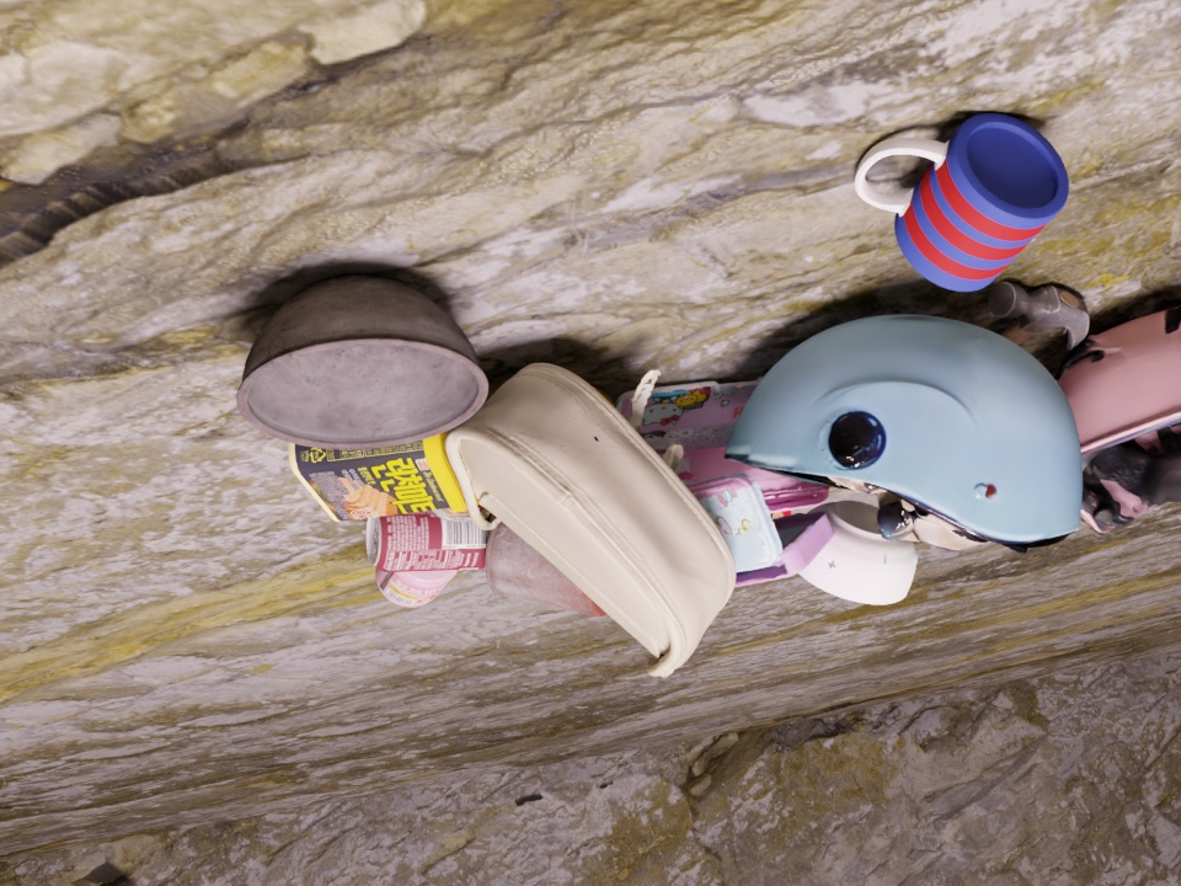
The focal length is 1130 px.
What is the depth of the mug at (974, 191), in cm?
66.8
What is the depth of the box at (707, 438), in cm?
96.5
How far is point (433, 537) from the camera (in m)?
0.991
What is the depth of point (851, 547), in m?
0.900
